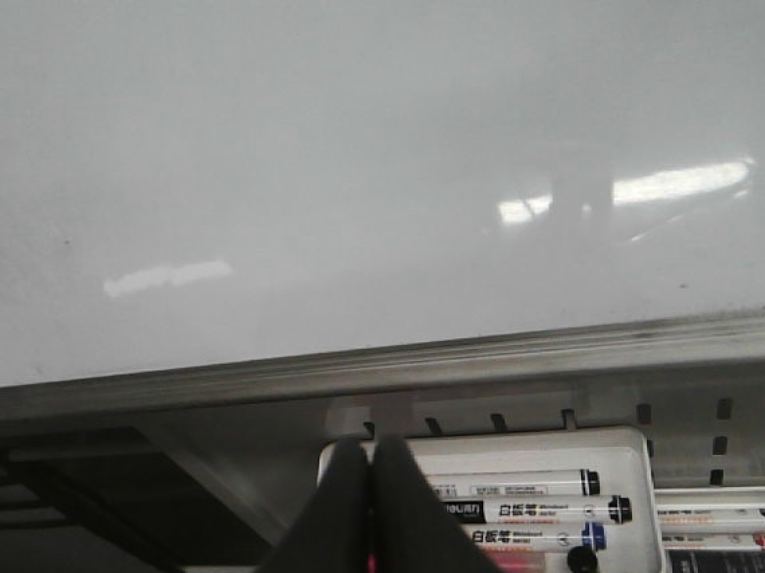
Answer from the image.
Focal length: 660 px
<question>How far must the arm move sideways so the gripper is aligned with the whiteboard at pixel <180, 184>? Answer in a sentence.</question>
<answer>The lateral shift required before the jaws line up with the whiteboard is 83 mm to the left.</answer>
<question>How far must the arm move sideways so the gripper is aligned with the marker at pixel <490, 509>? Answer in a sentence.</question>
<answer>The lateral shift required before the jaws line up with the marker at pixel <490, 509> is 74 mm to the right.</answer>
<question>Quick check: fingertips to the marker at pixel <490, 509>, along the approach axis, how far? Answer in a sentence.</question>
<answer>To be level with the marker at pixel <490, 509>, the gripper must still advance 223 mm.</answer>
<question>I want to know how far the whiteboard is from the camera. Answer in a sentence.</question>
<answer>From where the picture was taken, the whiteboard is about 297 mm away.</answer>
<question>Point the gripper at the marker at pixel <490, 509>: going by the camera picture, up or down? Answer in a sentence.</question>
<answer>Judging by the wrist camera, the tool tip reaches alignment with the marker at pixel <490, 509> by moving down.</answer>
